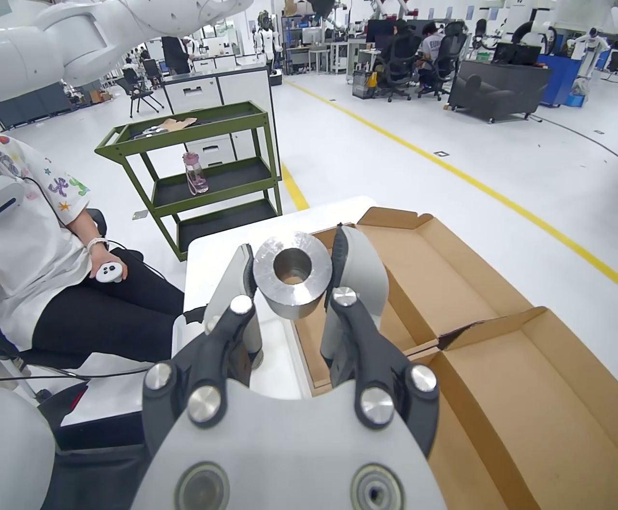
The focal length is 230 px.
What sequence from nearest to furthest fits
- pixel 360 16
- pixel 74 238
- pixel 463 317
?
1. pixel 463 317
2. pixel 74 238
3. pixel 360 16

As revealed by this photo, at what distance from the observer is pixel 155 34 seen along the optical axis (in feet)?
1.311

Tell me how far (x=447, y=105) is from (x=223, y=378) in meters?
4.420

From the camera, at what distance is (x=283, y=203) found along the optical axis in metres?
1.789

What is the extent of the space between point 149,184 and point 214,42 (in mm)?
4072

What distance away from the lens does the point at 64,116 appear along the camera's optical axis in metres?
4.418

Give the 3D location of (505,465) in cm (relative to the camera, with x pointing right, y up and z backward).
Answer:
(25.2, -27.3, -24.8)

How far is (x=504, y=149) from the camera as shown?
2198 mm

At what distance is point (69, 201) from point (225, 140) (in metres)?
1.275

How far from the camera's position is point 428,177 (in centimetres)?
192.6

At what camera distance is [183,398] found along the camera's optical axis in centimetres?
6.6

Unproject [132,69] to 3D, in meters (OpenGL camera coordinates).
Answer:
(-3.127, 3.215, -3.952)

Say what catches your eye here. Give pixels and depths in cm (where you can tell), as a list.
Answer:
- thick silver metal ring (292, 276)
- green cart (193, 160): 113.1 cm

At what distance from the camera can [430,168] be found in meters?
2.039

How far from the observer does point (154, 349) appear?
64.6 centimetres

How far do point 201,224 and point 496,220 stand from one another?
76.24 inches

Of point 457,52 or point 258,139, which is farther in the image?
point 457,52

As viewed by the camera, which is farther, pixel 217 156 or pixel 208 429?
pixel 217 156
